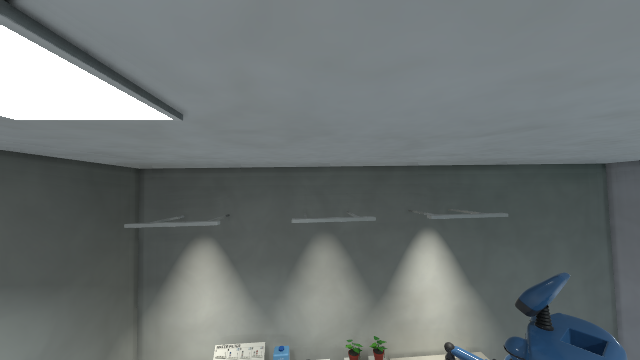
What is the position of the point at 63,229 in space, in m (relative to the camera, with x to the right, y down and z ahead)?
(-1.567, 0.302, 1.437)

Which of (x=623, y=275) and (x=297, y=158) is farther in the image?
(x=623, y=275)

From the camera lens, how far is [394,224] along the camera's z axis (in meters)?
2.270

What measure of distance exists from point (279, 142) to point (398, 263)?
1784mm

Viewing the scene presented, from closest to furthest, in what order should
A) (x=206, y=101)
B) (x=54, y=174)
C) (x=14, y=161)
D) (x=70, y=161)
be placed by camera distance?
(x=206, y=101) < (x=14, y=161) < (x=54, y=174) < (x=70, y=161)

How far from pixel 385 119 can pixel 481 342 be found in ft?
8.847

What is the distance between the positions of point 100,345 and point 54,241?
876mm

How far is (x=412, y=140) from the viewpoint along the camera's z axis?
43.55 inches

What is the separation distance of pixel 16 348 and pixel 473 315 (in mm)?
3256

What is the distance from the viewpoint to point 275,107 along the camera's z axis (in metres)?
0.636

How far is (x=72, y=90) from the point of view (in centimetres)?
46.0

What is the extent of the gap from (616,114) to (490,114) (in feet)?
1.393

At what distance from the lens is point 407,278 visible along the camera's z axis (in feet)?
7.399

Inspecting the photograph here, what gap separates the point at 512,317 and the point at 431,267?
3.152 ft

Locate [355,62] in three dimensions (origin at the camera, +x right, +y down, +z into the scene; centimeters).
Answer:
(6.3, -20.9, 41.8)

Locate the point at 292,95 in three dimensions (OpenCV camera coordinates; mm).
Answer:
(-65, -200, 558)

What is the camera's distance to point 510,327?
90.93 inches

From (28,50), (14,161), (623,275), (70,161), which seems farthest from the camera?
(623,275)

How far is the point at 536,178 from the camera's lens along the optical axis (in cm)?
240.2

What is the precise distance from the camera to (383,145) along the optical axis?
48.00 inches

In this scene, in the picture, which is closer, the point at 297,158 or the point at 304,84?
the point at 304,84

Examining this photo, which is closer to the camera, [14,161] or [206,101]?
[206,101]

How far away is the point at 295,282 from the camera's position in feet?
7.136
